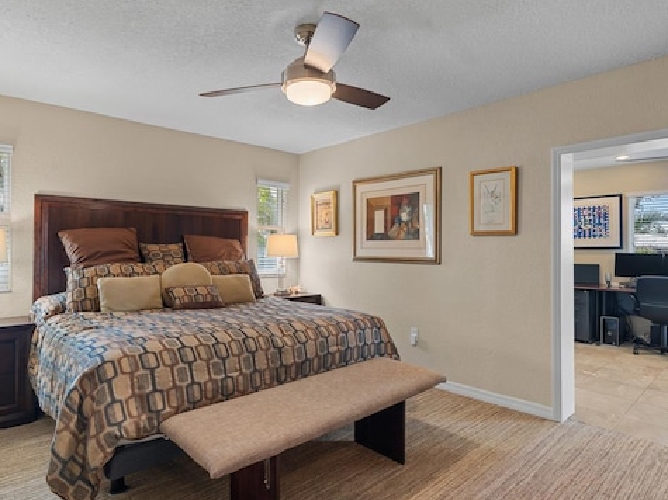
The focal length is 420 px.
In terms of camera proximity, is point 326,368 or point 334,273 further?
point 334,273

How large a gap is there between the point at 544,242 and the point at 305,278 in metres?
2.91

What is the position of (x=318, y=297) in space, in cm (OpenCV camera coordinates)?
(-19, 56, 497)

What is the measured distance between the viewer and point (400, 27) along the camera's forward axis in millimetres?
2343

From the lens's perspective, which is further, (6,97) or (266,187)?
(266,187)

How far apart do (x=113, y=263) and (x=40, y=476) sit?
5.38 ft

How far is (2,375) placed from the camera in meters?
2.91

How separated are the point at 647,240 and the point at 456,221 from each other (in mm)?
3615

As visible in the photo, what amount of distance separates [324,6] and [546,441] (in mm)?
3032

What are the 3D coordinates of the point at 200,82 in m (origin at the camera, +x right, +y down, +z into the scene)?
(-0.99, -1.23, 3.08)

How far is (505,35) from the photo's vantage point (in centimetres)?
245

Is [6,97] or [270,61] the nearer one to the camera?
[270,61]

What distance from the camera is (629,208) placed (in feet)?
19.1

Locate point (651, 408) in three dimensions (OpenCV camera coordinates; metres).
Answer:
(2.56, 1.28, 3.42)

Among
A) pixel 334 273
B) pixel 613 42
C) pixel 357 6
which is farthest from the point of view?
pixel 334 273

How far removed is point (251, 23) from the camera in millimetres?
2301

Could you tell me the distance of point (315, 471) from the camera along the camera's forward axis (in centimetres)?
245

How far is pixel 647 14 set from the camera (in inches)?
87.9

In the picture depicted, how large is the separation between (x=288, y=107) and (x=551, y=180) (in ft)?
7.28

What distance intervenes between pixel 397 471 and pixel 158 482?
136cm

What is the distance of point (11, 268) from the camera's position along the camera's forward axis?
3.40m

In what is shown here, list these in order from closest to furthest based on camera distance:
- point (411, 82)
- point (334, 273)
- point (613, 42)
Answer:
1. point (613, 42)
2. point (411, 82)
3. point (334, 273)

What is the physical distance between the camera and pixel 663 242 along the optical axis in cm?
558
